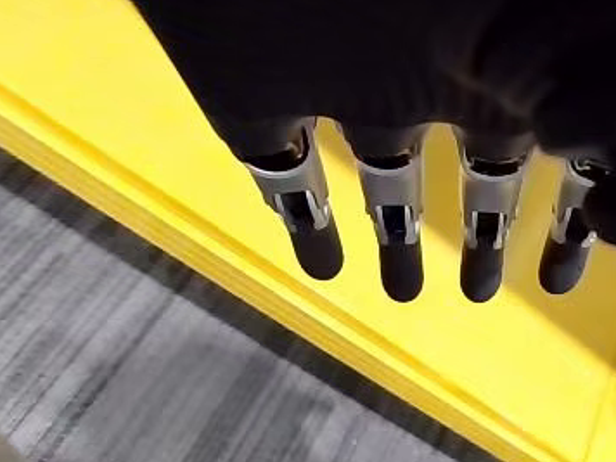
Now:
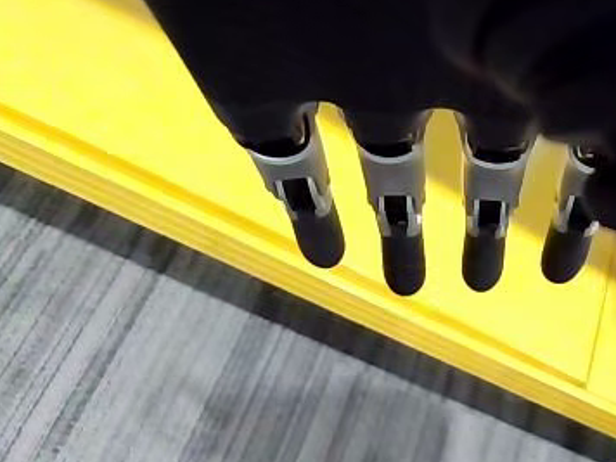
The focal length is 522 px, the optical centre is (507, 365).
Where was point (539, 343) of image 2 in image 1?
[546, 427]
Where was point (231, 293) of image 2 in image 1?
[240, 322]
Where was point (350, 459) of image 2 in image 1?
out of view
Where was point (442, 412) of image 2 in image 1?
out of view
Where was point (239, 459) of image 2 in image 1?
out of view
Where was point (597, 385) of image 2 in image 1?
out of view
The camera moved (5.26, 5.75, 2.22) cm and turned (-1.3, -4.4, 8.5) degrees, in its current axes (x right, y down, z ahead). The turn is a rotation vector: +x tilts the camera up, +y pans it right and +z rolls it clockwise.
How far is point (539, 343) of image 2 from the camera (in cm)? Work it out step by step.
In image 1: (546, 427)
Lens distortion: small
Corrected for the turn = (546, 427) rotated by (1.3, 4.4, -8.5) degrees = (594, 406)
Shift in y = 406 - 343 = 63 px
Pixels from centre = 406 - 365 = 41 px
Depth = (focal length · move down - pixels from centre · move ahead) / shift = (522 · 5.75 - 41 · 2.22) / 63 = (3001.5 - 91.02) / 63 = 2910.48 / 63 = 46.2 cm
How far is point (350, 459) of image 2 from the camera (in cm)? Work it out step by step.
In image 1: out of view, so can't triangulate
Depth ≈ 57.7 cm
